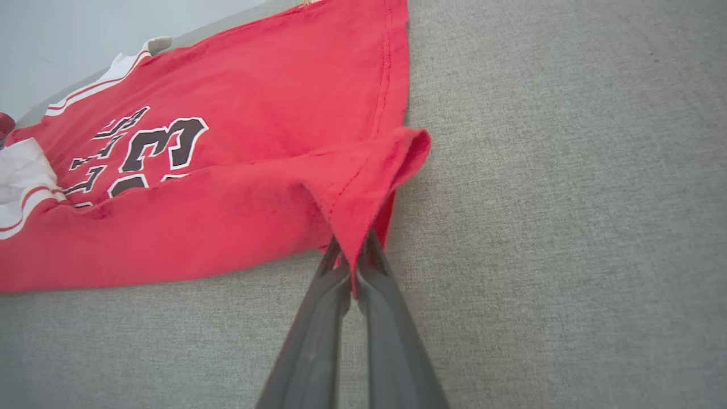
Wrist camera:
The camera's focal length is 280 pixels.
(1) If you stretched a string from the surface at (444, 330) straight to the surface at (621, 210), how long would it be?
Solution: Straight line: 8.8cm.
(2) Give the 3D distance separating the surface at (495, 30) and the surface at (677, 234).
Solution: About 15.2cm, straight-line.
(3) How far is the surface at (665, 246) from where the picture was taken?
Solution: 10.2cm from the camera.
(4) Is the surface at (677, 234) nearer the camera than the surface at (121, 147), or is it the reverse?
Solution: the surface at (677, 234)
